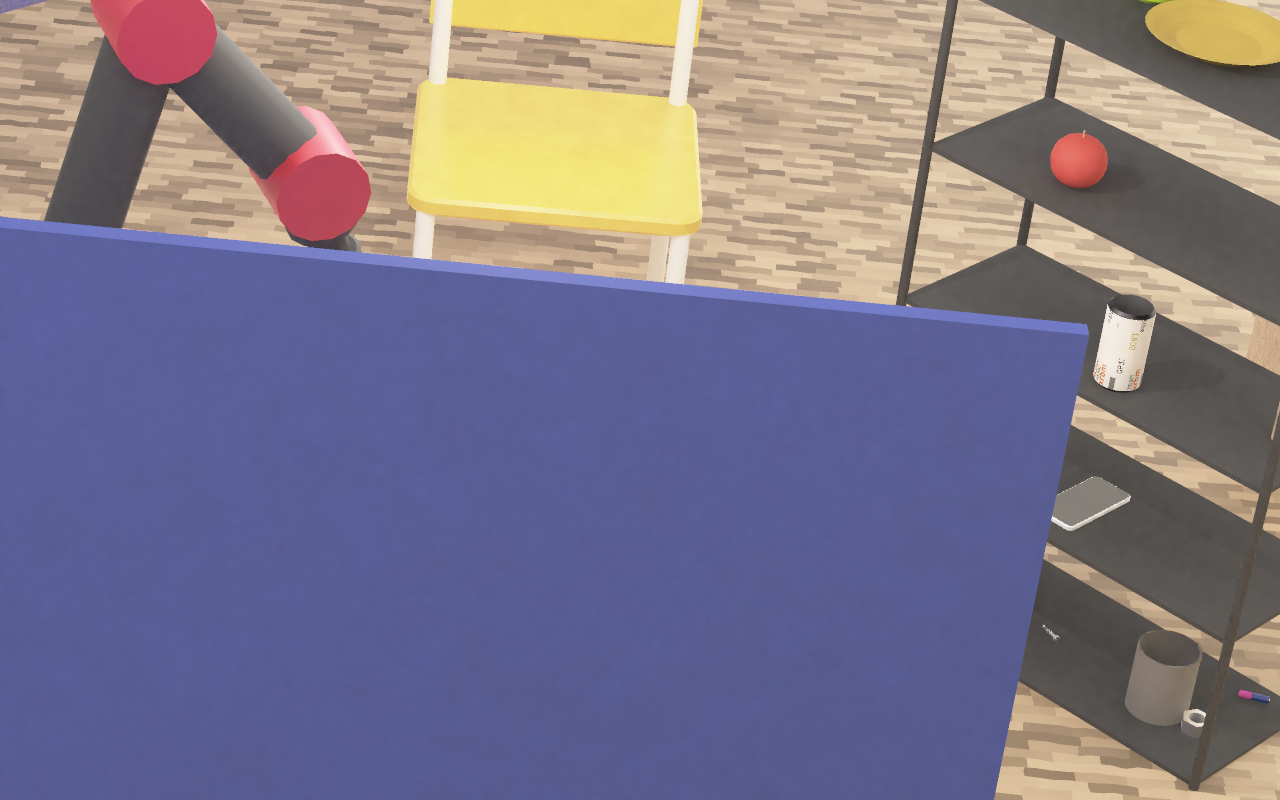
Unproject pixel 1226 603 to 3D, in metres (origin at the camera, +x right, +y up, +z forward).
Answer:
(0.806, -0.280, 4.509)

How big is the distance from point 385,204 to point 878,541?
2.794 m

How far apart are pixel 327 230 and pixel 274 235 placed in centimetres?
221.3

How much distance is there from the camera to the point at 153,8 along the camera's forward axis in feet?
10.711

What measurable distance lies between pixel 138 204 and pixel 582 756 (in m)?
2.660

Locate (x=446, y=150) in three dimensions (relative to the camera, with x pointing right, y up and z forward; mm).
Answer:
(-293, 377, 4960)

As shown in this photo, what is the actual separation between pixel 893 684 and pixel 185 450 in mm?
719

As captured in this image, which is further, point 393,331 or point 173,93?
point 173,93

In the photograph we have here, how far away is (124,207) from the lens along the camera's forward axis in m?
3.400

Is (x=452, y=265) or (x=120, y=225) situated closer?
(x=452, y=265)

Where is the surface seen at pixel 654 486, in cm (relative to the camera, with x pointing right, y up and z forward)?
(1.4, -8.1, 306.9)

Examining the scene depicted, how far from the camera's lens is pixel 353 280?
2959mm

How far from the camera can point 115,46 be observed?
328.7cm

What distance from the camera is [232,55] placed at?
3352 millimetres

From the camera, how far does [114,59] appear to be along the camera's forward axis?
3.316 meters

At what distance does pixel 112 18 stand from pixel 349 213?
0.329 meters

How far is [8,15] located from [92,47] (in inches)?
8.00

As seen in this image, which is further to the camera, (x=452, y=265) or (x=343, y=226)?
(x=343, y=226)

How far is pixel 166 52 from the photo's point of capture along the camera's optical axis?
329.6cm

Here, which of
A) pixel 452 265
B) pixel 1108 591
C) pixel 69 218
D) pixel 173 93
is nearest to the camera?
pixel 452 265

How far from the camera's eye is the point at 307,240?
11.411 ft

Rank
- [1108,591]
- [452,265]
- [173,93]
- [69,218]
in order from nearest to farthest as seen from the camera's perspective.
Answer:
[452,265] < [69,218] < [1108,591] < [173,93]

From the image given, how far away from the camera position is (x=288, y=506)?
3085 millimetres
